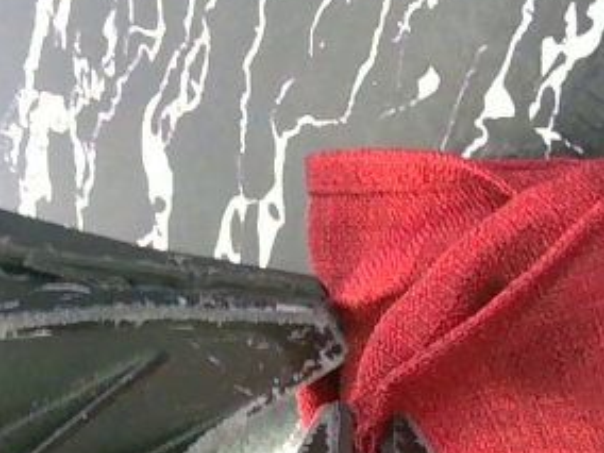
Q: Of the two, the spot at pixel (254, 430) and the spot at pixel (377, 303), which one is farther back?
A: the spot at pixel (254, 430)
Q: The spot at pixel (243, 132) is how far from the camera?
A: 25.2 centimeters
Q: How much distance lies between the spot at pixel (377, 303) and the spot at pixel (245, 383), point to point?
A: 2.9 centimeters
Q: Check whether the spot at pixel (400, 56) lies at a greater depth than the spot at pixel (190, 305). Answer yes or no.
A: yes
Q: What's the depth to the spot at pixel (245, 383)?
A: 15.8 centimeters
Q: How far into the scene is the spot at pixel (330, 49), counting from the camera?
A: 22.2 centimeters
